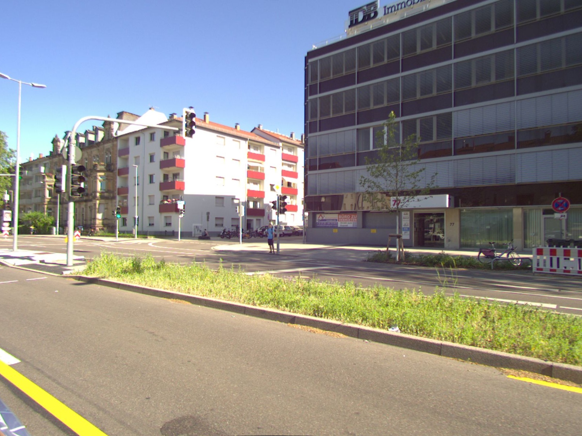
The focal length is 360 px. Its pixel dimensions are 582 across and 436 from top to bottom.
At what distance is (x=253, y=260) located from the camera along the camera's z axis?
17961mm

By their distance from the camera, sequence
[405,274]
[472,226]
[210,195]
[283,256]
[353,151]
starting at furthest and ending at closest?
[210,195] > [353,151] > [472,226] > [283,256] > [405,274]

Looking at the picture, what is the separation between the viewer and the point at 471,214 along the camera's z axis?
25.5 meters

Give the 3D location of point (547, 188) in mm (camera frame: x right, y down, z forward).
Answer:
(15267, -1713, 22335)

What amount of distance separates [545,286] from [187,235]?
132 feet

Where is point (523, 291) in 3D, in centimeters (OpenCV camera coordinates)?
(556, 173, 896)

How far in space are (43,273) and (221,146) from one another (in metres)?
40.9

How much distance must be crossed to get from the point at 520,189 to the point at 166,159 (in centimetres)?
3949

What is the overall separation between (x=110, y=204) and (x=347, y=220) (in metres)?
38.5

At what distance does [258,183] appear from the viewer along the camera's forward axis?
56333mm

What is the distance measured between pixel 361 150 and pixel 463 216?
30.3 ft

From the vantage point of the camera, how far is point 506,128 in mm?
23460

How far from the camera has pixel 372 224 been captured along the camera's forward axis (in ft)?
97.2

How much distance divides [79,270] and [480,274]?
14.1 metres

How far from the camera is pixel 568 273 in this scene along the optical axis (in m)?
13.0

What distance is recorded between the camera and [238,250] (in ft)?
83.1

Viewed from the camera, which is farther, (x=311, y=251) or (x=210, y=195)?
(x=210, y=195)

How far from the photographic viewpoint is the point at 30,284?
9046 mm

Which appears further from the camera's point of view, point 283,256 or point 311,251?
point 311,251

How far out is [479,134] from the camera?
2436cm

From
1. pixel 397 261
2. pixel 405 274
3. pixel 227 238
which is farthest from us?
pixel 227 238

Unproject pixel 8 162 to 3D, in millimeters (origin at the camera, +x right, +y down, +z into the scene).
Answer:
(-57664, -10911, 71498)

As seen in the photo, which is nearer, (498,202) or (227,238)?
(498,202)
